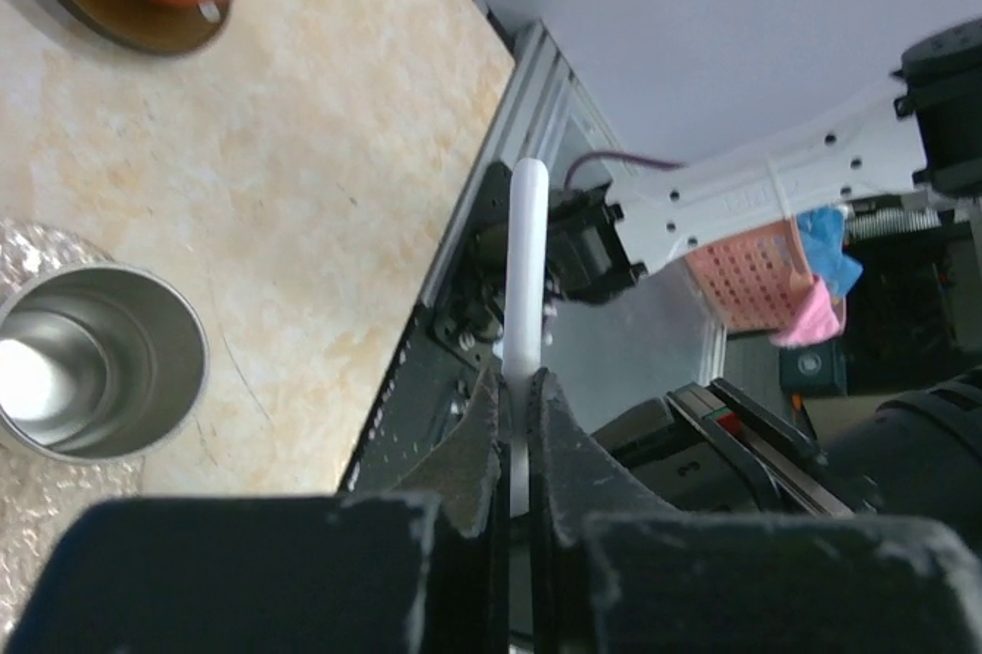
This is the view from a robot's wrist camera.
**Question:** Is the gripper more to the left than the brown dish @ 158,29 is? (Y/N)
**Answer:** N

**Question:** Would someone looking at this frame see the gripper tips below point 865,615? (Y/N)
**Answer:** N

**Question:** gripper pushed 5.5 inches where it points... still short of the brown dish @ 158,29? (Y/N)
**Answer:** Y

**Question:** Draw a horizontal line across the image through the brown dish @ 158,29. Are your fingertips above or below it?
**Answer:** below

